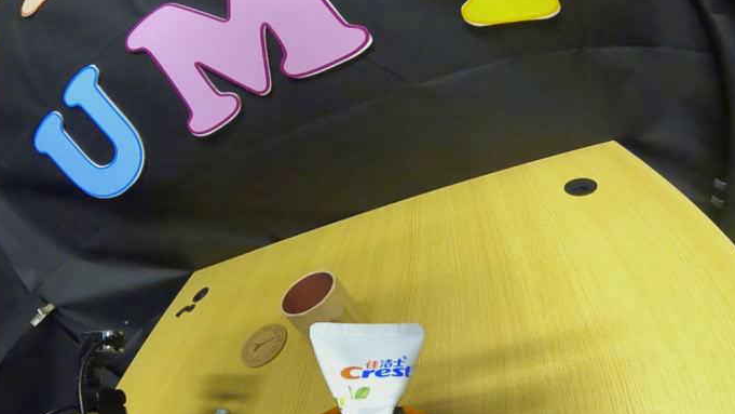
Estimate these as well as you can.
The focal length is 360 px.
Which is nearer to us in this shot, point (557, 130) or point (357, 2)? point (357, 2)
For this image, determine the depth of point (232, 352). Round it. 0.50 m
Camera distance of point (375, 53)? Round it. 0.50 m
How far into the scene is point (311, 27), counting from the camera? Round it. 0.48 m
Determine whether point (241, 246) is positioned at a distance of less than 0.45 m from the camera. no
